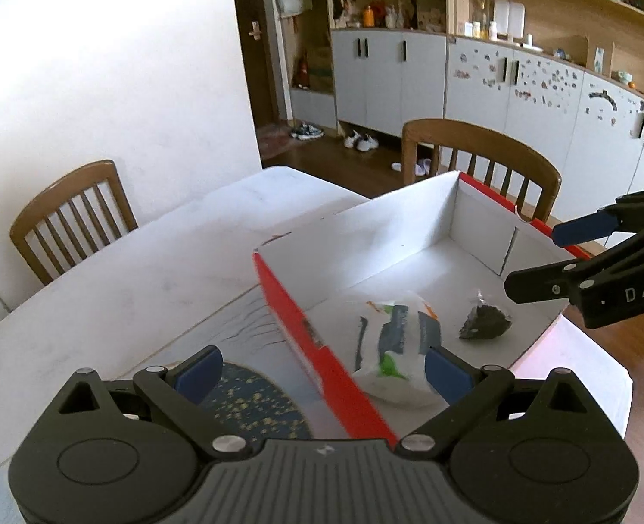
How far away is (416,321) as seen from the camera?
0.284 metres

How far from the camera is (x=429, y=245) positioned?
0.439 metres

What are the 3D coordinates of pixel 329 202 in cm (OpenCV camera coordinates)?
(1.3, -10.2, 55.0)

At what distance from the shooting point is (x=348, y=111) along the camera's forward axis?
96.54 inches

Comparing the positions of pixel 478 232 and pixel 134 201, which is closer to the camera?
pixel 478 232

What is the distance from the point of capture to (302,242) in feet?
1.057

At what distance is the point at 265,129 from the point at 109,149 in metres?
2.266

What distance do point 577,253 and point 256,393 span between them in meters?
0.363

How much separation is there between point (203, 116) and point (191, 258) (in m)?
0.897

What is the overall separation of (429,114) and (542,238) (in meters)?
1.920

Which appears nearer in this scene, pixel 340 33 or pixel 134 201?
pixel 134 201

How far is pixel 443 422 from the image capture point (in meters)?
0.064

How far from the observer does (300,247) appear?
0.323 m

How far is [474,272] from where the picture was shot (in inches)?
15.61

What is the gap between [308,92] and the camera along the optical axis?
2.673 meters

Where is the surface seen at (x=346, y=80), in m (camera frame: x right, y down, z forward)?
(0.193, -1.432, 2.260)

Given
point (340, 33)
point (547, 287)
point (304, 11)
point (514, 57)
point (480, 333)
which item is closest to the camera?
point (547, 287)

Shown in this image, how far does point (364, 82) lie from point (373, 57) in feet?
0.747

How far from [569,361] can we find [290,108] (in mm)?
3202

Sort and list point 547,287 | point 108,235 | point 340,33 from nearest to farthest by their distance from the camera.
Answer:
point 547,287, point 108,235, point 340,33

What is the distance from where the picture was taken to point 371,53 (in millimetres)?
1944

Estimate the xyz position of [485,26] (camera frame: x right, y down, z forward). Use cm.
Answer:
(100.5, -147.5, 141.1)

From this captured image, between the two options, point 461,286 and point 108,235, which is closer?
point 461,286
